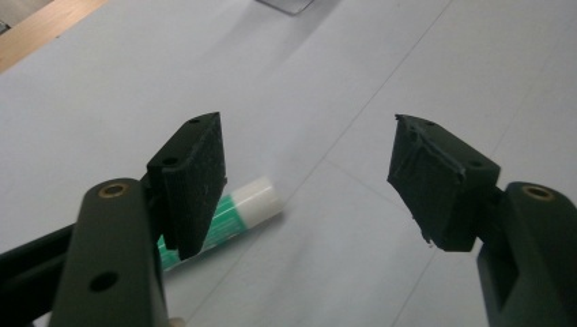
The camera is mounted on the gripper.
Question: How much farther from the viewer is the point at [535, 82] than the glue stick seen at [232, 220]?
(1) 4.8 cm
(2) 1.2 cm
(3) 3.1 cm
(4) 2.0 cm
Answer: 1

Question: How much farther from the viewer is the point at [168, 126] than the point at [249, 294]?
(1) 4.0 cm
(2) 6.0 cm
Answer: 2

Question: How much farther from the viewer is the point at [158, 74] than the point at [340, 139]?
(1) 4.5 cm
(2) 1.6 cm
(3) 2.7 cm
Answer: 1

